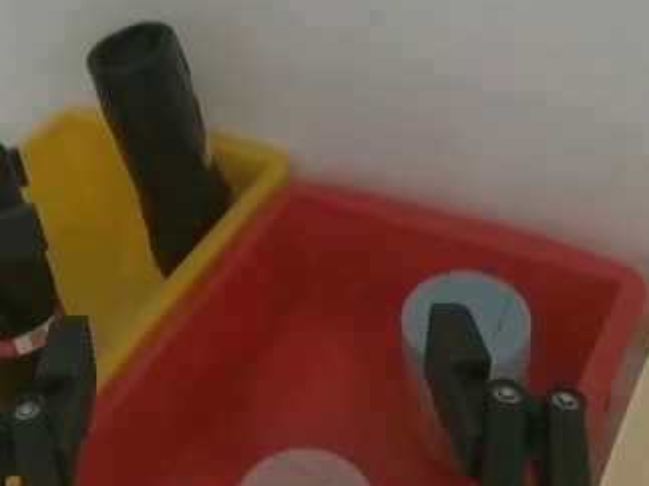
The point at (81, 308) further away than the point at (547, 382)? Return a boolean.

True

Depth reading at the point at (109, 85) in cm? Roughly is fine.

About 36 cm.

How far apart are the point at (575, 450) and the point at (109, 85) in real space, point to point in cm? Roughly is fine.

About 28 cm.

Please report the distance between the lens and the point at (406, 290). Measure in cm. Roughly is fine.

About 42 cm.

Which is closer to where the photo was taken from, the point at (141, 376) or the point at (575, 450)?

The point at (575, 450).

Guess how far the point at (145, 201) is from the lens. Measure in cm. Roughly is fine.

About 41 cm.

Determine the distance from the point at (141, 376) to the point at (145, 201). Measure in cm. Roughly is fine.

About 11 cm.

